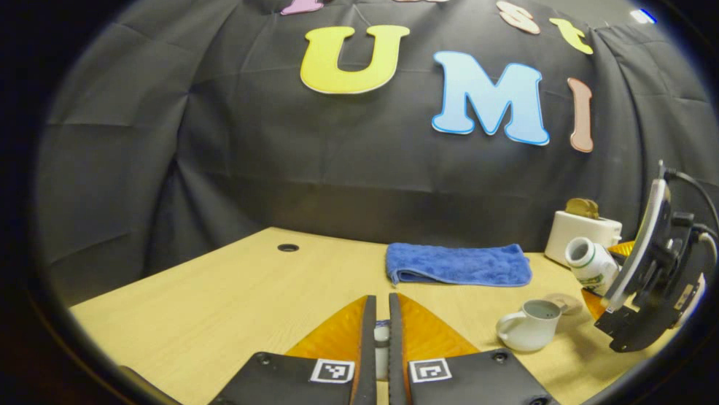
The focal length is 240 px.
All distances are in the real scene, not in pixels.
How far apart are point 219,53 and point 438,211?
3.402ft

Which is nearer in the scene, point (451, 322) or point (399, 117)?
point (451, 322)

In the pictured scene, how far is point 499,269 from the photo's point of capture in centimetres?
47.0

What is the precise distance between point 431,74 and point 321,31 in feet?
1.411

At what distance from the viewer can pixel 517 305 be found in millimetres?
340

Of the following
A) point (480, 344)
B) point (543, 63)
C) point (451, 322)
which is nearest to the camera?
point (480, 344)

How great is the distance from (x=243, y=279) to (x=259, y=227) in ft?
1.384

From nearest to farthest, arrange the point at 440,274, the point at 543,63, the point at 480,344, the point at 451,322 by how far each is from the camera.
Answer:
1. the point at 480,344
2. the point at 451,322
3. the point at 440,274
4. the point at 543,63

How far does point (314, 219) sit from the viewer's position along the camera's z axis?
0.750 meters

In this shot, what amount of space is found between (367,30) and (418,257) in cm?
84.2

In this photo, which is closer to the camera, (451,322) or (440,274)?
(451,322)

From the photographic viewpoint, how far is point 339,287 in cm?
42.8

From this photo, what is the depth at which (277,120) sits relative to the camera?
65.4cm

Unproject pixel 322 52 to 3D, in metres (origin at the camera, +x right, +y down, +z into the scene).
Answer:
(-0.136, -0.551, 0.615)

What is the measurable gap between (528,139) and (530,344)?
26.04 inches

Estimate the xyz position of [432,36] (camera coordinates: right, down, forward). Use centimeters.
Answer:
(23.7, -65.8, 59.7)

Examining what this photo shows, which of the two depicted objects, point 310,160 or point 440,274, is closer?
point 440,274

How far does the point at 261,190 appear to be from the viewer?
727 millimetres

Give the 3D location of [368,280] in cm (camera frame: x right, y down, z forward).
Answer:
(1.6, 18.6, 47.0)

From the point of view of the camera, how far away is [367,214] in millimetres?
713

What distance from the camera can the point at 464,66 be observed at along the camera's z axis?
1.937 ft

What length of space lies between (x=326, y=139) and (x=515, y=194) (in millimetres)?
612

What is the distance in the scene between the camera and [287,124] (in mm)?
659
